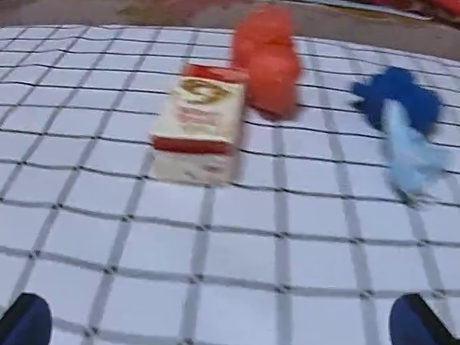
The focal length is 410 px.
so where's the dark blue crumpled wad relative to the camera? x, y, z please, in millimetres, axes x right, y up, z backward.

(143, 67, -292)

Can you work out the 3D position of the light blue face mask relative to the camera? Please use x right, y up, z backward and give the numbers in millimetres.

(134, 14, -249)

